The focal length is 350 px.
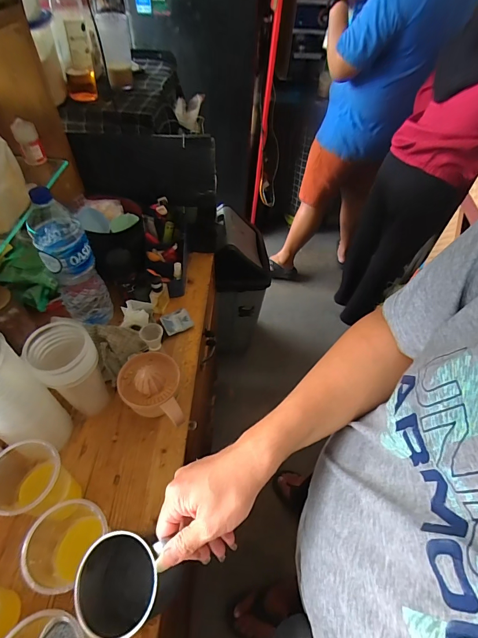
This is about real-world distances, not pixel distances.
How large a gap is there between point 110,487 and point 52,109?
717 mm

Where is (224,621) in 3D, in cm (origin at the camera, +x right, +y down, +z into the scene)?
(-4.6, 98.0, 112.4)

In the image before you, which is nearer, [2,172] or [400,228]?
[2,172]

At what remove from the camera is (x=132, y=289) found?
756mm

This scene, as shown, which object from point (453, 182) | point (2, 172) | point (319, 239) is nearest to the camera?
point (2, 172)

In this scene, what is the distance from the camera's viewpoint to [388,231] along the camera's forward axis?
4.673 ft

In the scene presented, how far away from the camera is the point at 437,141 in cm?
114.1

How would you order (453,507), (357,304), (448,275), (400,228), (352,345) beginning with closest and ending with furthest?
(453,507), (448,275), (352,345), (400,228), (357,304)

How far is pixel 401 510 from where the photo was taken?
0.244 m

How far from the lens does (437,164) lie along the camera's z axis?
3.762 ft

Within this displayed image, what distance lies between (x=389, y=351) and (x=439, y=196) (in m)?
1.175

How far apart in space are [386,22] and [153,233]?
100.2cm

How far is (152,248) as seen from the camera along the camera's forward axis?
32.13 inches

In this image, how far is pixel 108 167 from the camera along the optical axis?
79.8 cm

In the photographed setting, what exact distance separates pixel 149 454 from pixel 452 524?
1.638ft

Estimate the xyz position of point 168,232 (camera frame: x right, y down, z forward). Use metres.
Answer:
(-0.168, -0.205, 0.820)

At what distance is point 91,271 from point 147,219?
0.568 ft

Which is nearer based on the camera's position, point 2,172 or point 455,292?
point 455,292

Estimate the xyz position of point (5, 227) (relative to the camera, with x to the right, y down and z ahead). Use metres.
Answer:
(-0.382, -0.150, 0.567)

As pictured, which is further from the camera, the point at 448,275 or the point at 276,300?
the point at 276,300

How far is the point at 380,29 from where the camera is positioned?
1084 mm

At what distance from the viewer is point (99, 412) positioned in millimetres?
651

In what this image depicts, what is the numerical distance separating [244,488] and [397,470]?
13.3cm
